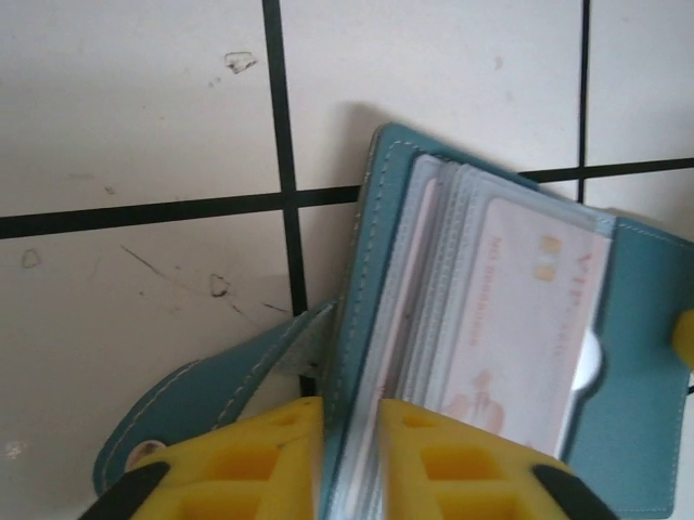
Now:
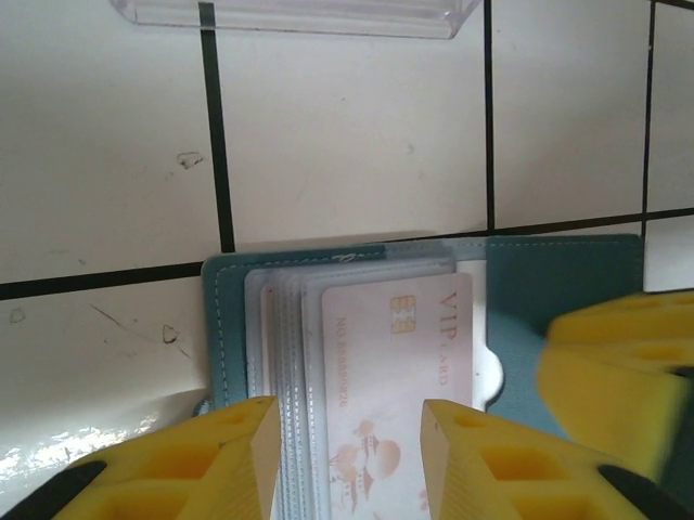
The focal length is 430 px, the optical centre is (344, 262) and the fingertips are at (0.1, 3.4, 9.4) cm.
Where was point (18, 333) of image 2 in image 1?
[33, 281]
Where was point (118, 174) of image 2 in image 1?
[152, 77]
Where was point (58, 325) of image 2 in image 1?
[82, 272]
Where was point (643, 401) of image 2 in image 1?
out of view
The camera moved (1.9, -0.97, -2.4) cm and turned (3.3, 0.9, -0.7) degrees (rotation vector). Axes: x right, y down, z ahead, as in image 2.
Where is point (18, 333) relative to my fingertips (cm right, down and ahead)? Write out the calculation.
Same point in image 1: (33, 281)
Lens distortion: small
Corrected for the turn = (33, 281) rotated by (-3.3, -0.9, 0.7) degrees = (21, 302)
Parallax in y = 302 - 333 = -31 px
Pixels from centre = 302 - 262 = 40 px
Depth = (focal length * move down - pixels from centre * move ahead) / parallax = (430 * (-0.97) - 40 * (-2.4)) / (-31) = (-417.1 - (-96)) / (-31) = -321.1 / (-31) = 10.4 cm
Right of the camera = (x - centre x) * depth / focal length = (18 - 344) * 10.4 / 430 = -7.9 cm
Down from the camera = (y - centre y) * depth / focal length = (333 - 262) * 10.4 / 430 = 1.7 cm
Offset = (right, down, depth) - fingertips = (-7.9, 1.7, 10.4) - (0.1, 3.4, 9.4) = (-8.0, -1.7, 1.0) cm
Between the fingers? no
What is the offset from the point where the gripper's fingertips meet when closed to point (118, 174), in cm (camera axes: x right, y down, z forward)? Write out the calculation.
Same point in image 1: (152, 77)
Lens distortion: small
Corrected for the turn = (152, 77) rotated by (-3.3, -0.9, 0.7) degrees = (150, 102)
Parallax in y = 102 - 174 = -72 px
Pixels from centre = 102 - 262 = -160 px
Depth = (focal length * move down - pixels from centre * move ahead) / parallax = (430 * (-0.97) - (-160) * (-2.4)) / (-72) = (-417.1 - 384) / (-72) = -801.1 / (-72) = 11.1 cm
Right of the camera = (x - centre x) * depth / focal length = (118 - 344) * 11.1 / 430 = -5.8 cm
Down from the camera = (y - centre y) * depth / focal length = (174 - 262) * 11.1 / 430 = -2.3 cm
Offset = (right, down, depth) - fingertips = (-5.8, -2.3, 11.1) - (0.1, 3.4, 9.4) = (-5.9, -5.7, 1.7) cm
Between the fingers? no
